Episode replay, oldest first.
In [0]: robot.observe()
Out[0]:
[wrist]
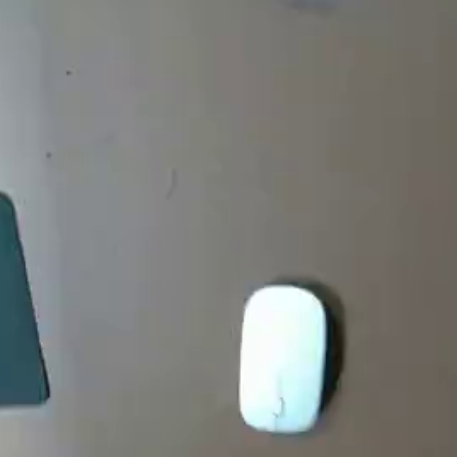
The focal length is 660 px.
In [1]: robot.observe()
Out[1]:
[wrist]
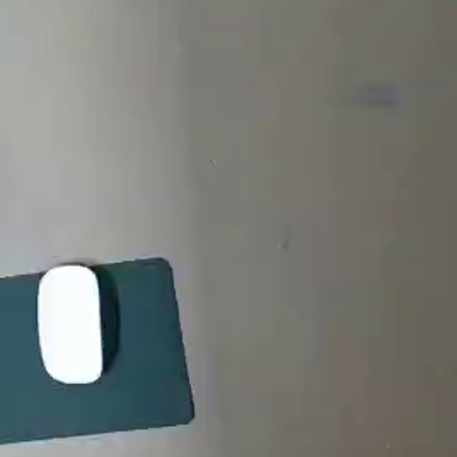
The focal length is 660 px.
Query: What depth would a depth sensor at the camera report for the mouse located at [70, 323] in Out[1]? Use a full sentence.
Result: The mouse located at [70, 323] in Out[1] sits 0.61 m from the camera.
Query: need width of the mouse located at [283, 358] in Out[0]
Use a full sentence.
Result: Width-wise, the mouse located at [283, 358] in Out[0] comes in at 0.06 m.
